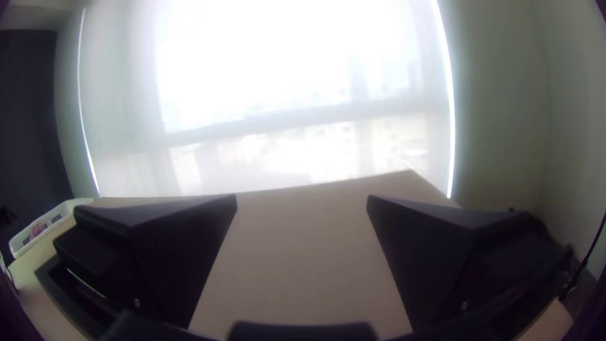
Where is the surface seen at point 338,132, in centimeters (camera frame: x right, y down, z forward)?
(12.2, -4.4, 75.2)

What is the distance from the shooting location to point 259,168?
80.0 cm

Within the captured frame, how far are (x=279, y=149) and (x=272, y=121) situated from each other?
0.10 meters

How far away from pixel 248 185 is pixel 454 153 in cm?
85.3

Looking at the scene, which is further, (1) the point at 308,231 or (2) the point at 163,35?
(2) the point at 163,35

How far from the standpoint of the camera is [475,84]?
0.67m

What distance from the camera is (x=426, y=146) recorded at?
742mm

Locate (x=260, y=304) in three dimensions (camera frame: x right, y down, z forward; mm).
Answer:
(-53, 197, 210)

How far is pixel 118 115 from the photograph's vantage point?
777 mm

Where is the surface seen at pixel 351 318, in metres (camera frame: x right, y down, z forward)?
(0.051, 0.188, 0.175)

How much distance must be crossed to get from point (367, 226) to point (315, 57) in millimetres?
567

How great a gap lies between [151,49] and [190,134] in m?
0.44

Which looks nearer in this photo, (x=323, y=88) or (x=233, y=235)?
(x=233, y=235)

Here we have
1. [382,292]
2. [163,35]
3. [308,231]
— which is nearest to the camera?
[382,292]

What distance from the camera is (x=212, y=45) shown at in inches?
27.69

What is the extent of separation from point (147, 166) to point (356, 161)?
0.93 m

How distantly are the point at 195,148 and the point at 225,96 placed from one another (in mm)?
246

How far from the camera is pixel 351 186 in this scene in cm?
52.0

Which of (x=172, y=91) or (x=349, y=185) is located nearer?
(x=349, y=185)

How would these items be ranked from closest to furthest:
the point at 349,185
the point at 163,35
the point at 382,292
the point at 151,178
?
the point at 382,292 < the point at 349,185 < the point at 163,35 < the point at 151,178

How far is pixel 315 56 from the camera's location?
69.7cm

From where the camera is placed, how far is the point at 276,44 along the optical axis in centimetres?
69.5

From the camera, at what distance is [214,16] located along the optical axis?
2.216 ft
